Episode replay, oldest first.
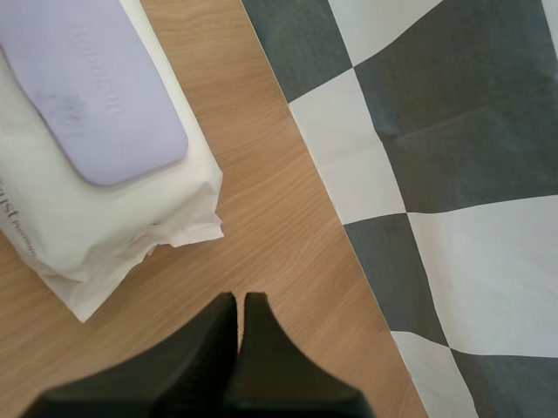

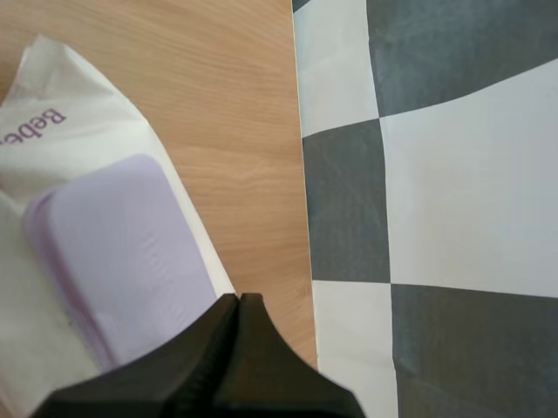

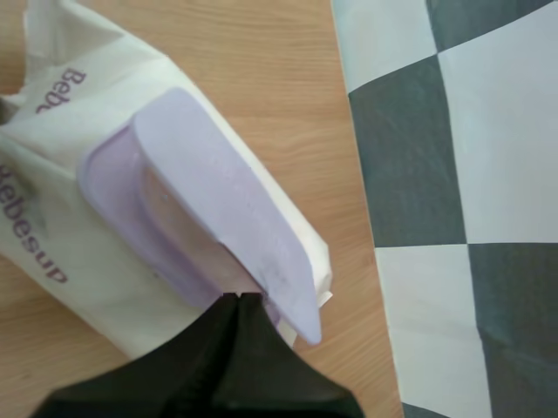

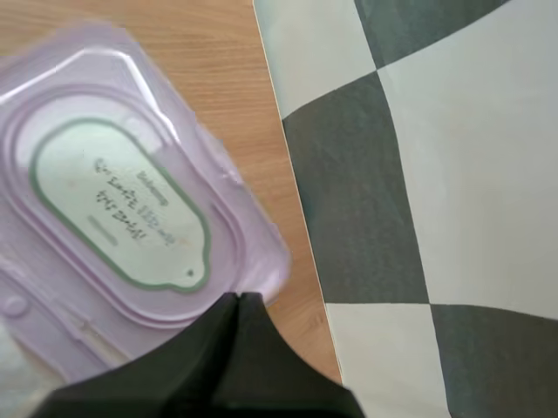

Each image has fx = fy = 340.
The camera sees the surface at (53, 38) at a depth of eighteen centimetres.
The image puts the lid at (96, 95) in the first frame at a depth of seventeen centimetres.
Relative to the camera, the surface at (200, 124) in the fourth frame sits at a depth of twenty-three centimetres.
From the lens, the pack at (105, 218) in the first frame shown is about seventeen centimetres away.
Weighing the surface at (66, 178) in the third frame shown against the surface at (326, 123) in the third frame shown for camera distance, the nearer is the surface at (66, 178) in the third frame shown.
